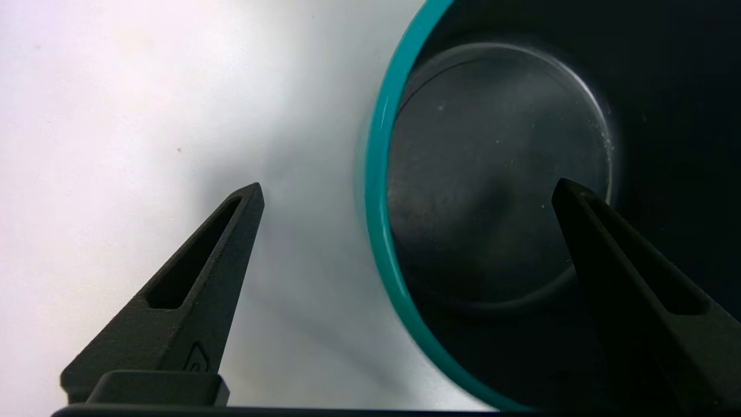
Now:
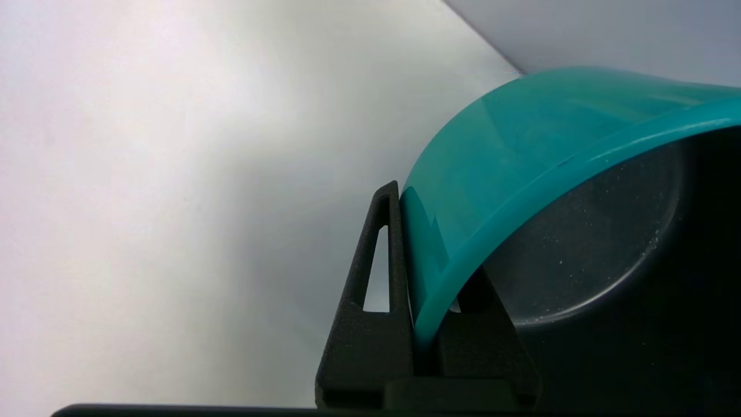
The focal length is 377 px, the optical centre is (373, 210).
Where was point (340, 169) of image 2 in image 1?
[339, 95]
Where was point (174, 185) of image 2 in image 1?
[143, 120]
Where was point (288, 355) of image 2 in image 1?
[287, 312]
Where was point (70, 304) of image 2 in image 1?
[37, 259]
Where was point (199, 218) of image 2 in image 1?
[175, 158]
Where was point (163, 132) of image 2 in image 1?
[124, 56]
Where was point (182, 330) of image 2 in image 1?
hidden
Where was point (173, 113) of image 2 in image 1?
[135, 32]
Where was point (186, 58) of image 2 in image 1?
out of view
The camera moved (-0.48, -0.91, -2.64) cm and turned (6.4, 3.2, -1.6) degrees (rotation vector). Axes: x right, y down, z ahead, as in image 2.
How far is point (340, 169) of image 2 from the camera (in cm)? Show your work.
Match in image 1: (339, 95)
Lens distortion: small
With the camera's turn undone = (339, 95) rotated by (-6.4, -3.2, 1.6) degrees = (321, 138)
Disparity in y = 138 - 169 = -31 px
Pixels from centre = 138 - 210 = -72 px
Depth = (focal length * move down - pixels from centre * move ahead) / disparity = (377 * (-0.91) - (-72) * (-2.64)) / (-31) = (-343.07 - 190.08) / (-31) = -533.15 / (-31) = 17.2 cm
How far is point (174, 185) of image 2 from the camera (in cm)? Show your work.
Match in image 1: (143, 120)
Lens distortion: small
With the camera's turn undone = (143, 120) rotated by (-6.4, -3.2, 1.6) degrees = (121, 154)
Disparity in x = 121 - 174 = -53 px
Pixels from centre = 121 - 373 = -252 px
Depth = (focal length * move right - pixels from centre * move ahead) / disparity = (377 * (-0.48) - (-252) * (-2.64)) / (-53) = (-180.96 - 665.28) / (-53) = -846.24 / (-53) = 16.0 cm
